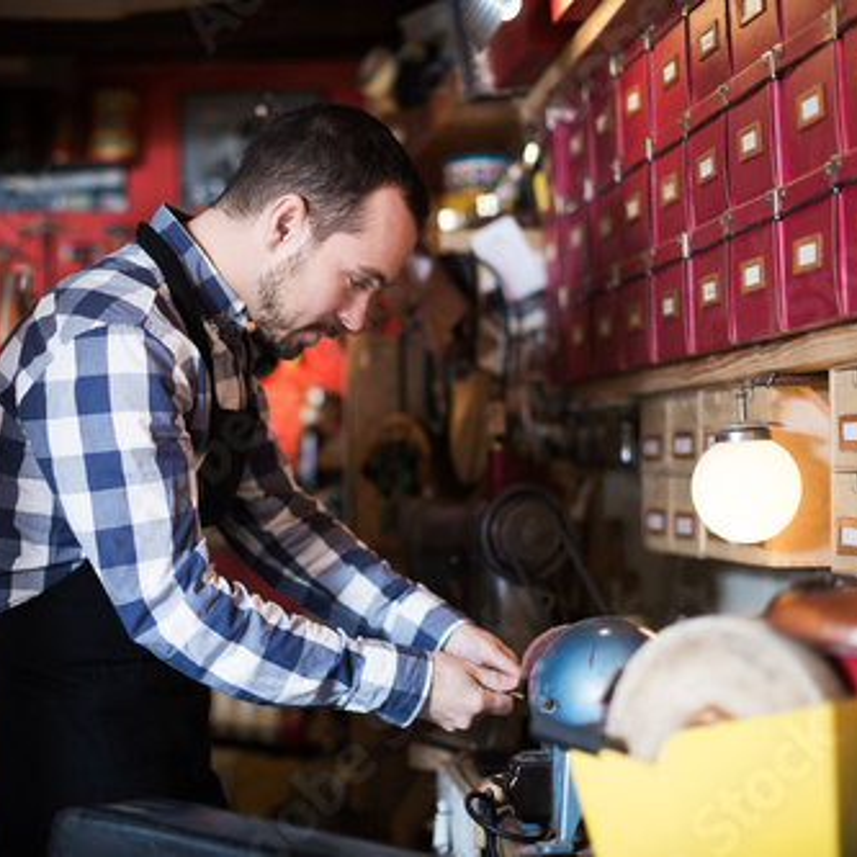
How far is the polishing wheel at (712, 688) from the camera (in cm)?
113.6
